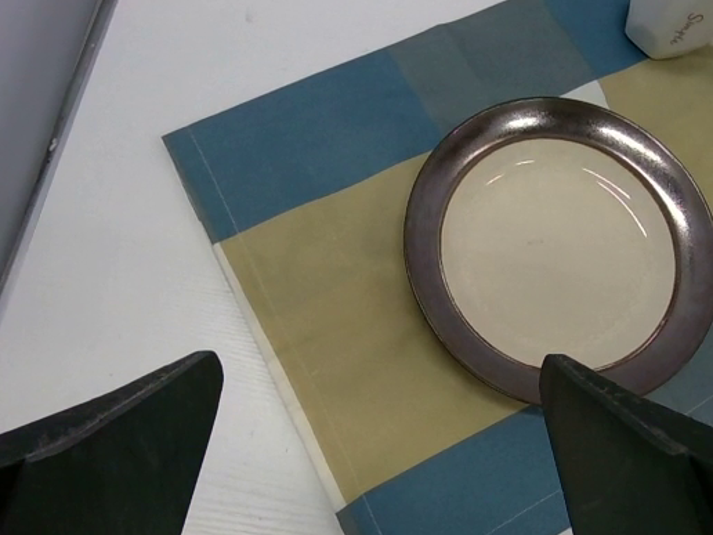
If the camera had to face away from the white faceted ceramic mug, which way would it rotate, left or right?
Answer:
left
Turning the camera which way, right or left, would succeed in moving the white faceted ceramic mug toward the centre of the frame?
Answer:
right
